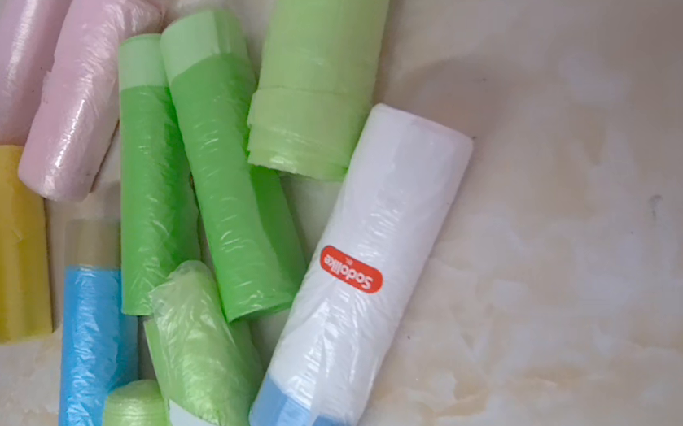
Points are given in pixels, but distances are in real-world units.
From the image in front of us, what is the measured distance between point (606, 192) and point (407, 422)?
0.119 m

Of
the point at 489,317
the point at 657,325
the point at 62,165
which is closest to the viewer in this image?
the point at 657,325

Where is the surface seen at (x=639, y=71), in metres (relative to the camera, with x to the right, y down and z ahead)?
(0.105, -0.049, 0.225)

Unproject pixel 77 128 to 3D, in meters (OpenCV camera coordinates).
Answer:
(-0.164, -0.049, 0.314)

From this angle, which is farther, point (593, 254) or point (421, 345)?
point (421, 345)

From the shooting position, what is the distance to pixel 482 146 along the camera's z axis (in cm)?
24.7

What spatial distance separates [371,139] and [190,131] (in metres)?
0.097

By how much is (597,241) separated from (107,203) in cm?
27.9

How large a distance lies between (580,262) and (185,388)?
17.3cm

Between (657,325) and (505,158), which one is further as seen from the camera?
(505,158)

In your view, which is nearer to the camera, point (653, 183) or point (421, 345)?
point (653, 183)

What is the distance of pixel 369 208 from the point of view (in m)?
0.222

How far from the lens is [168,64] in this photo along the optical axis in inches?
10.85

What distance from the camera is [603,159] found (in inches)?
8.96

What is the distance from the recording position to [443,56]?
25.6cm

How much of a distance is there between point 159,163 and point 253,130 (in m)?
0.070

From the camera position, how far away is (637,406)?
0.717ft

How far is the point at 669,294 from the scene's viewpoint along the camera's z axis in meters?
0.217

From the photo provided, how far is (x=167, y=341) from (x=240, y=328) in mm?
36

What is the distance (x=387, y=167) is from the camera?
219 millimetres

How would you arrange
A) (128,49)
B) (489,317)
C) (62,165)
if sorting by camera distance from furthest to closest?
1. (62,165)
2. (128,49)
3. (489,317)

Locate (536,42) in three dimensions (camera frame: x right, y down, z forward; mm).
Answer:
(75, -64, 240)

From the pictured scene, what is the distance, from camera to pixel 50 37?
0.339 meters
